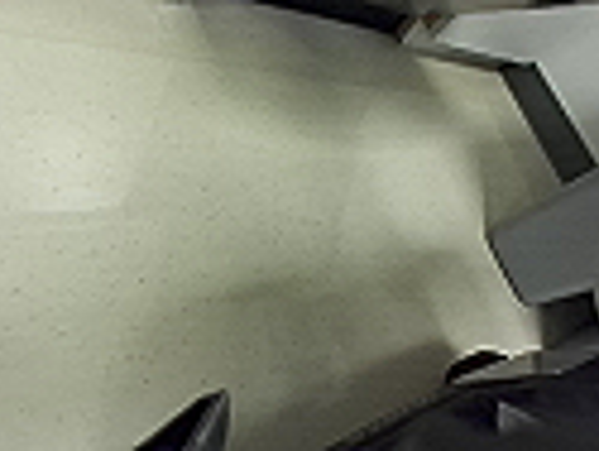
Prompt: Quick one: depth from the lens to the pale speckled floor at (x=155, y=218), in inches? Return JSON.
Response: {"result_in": 25.7}

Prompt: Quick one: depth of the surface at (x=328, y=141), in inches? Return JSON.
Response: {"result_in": 36.4}

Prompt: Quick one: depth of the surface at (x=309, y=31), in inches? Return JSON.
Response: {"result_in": 41.8}

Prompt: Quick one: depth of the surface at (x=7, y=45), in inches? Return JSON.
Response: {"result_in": 25.7}

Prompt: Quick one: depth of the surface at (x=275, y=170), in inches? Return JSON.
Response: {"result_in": 32.1}

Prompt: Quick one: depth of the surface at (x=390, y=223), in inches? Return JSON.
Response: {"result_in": 35.9}

